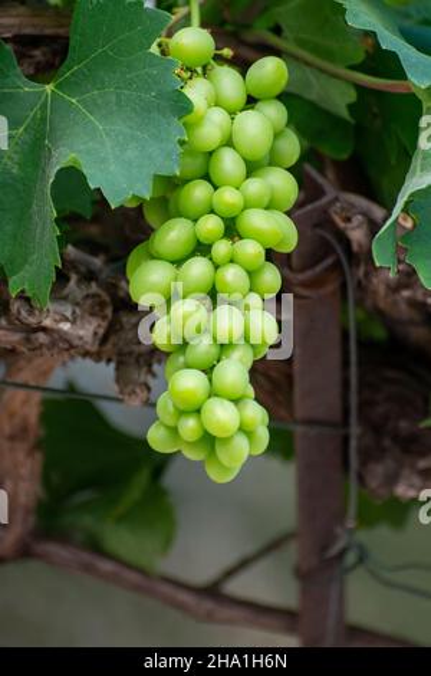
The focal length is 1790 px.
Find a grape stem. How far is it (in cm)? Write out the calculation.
Pixel: (325, 64)
Opposite edges: (242, 32), (411, 92)
Size in the image = sqrt((411 - 242)^2 + (92 - 32)^2) = 179 px
Real size ≈ 9.0 cm
Depth = focal length * real size / size in the image = 1790 * 9.0 / 179 = 90.0 cm
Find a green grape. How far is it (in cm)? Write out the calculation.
Pixel: (252, 134)
Opposite edges: (247, 111), (256, 158)
Size in the image = sqrt((256 - 247)^2 + (158 - 111)^2) = 48 px
Real size ≈ 2.1 cm
Depth = focal length * real size / size in the image = 1790 * 2.1 / 48 = 78.3 cm
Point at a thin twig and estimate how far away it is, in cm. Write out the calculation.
Pixel: (252, 560)
Opposite edges: (207, 587), (295, 531)
Size in the image = sqrt((295 - 207)^2 + (587 - 531)^2) = 104 px
Real size ≈ 6.8 cm
Depth = focal length * real size / size in the image = 1790 * 6.8 / 104 = 117.0 cm
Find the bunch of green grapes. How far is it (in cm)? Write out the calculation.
Pixel: (217, 256)
Opposite edges: (209, 472), (213, 40)
Size in the image = sqrt((213 - 209)^2 + (472 - 40)^2) = 432 px
Real size ≈ 18.3 cm
Depth = focal length * real size / size in the image = 1790 * 18.3 / 432 = 75.8 cm
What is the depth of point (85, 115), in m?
0.78
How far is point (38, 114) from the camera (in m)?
0.79
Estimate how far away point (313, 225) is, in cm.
95.3
